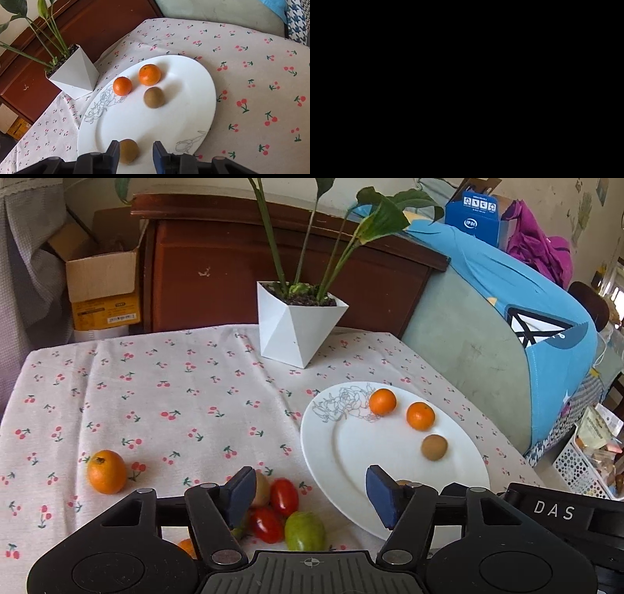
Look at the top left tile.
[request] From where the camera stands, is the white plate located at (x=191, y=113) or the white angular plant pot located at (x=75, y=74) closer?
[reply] the white plate
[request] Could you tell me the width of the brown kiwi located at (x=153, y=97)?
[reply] 0.026 m
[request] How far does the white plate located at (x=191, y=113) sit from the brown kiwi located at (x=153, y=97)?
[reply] 0.052 m
